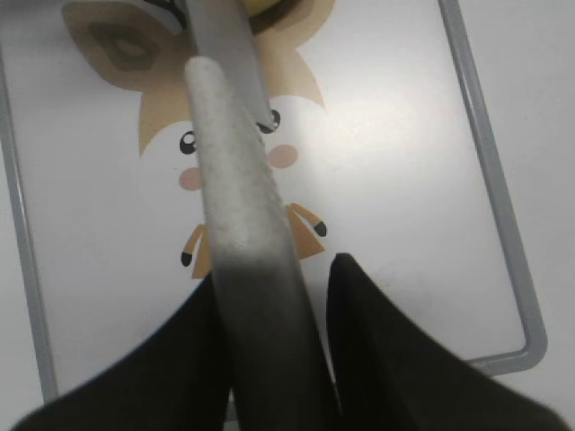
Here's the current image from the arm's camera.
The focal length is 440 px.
Prompt: Range to the board at 403,136?
Response: 197 mm

Prompt: Kindly provide the distance between the board at 403,136 and point 175,365.
Response: 155 mm

Prompt: Is point 544,248 nearer the camera than point 175,365 is?
Response: nope

Prompt: Given point 375,83 and point 204,98, return the one closer to the camera.
Response: point 204,98

Prompt: Next: depth of point 30,178 minus depth of point 161,391.
Response: 167 mm

Prompt: What's the distance from my viewpoint to point 354,202?
Response: 199 mm

Prompt: what's the real distance point 161,391 to point 354,202
Response: 146 mm

Prompt: Let me check the distance from point 204,98 to point 544,248.
Response: 156 mm

